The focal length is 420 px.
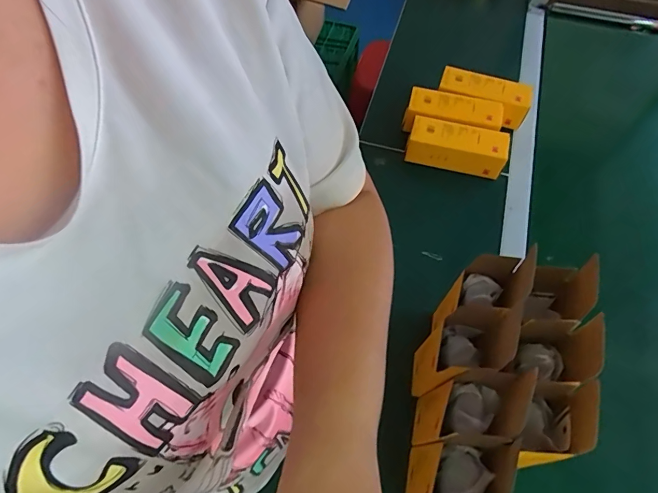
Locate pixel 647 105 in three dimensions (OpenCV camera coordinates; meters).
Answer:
(0.817, -0.363, 1.067)

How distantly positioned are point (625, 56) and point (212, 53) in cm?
120.3

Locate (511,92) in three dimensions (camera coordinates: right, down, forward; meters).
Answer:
(0.354, -0.298, 0.806)

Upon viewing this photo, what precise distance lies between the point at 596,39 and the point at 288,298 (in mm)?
1183

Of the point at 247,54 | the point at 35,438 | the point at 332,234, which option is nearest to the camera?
the point at 35,438

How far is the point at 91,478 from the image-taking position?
0.18 m

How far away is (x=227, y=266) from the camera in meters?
0.22

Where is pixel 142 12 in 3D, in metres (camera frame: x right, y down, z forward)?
(-0.086, -0.108, 0.192)

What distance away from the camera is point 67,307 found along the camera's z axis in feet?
0.59

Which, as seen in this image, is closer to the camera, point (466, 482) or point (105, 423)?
point (105, 423)

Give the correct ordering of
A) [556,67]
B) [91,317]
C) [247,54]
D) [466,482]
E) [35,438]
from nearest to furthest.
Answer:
[35,438]
[91,317]
[247,54]
[466,482]
[556,67]

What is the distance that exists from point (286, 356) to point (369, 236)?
0.15 metres

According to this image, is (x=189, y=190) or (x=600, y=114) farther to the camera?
(x=600, y=114)

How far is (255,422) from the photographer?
377mm

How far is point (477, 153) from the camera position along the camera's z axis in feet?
2.44

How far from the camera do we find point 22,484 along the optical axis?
0.16m

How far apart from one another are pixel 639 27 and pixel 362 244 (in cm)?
110.0

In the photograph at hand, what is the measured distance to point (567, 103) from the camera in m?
1.26

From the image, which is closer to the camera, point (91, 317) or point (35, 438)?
point (35, 438)

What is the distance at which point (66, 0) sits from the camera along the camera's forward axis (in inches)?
6.90

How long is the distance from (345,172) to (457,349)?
25.6 cm

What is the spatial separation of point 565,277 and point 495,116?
1.329 ft

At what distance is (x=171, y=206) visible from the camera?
0.21 meters
